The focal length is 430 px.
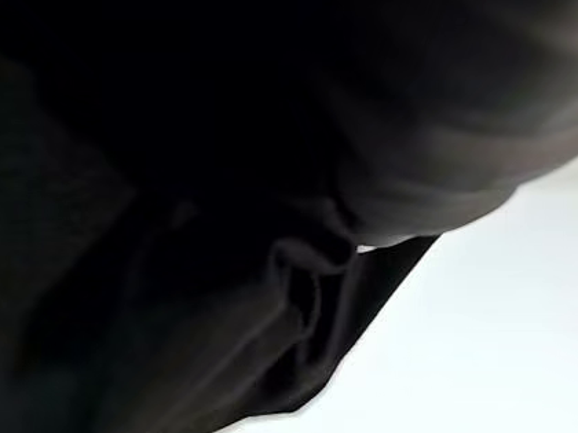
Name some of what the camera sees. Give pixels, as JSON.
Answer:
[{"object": "black garment", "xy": [112, 248]}]

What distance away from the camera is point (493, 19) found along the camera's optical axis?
0.069 meters

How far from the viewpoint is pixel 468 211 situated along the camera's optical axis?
0.096 metres

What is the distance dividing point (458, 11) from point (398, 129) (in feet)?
0.072

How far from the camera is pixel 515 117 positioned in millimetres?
81

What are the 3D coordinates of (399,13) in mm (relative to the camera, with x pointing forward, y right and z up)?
(71, 17, 31)

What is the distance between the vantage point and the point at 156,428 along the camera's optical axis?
0.081 m

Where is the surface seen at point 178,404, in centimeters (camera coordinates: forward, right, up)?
(8.1, -2.2, -3.7)

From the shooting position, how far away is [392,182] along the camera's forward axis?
91 mm

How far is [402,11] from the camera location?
7.1 centimetres

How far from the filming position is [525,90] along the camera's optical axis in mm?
77

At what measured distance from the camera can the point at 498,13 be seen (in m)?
0.068
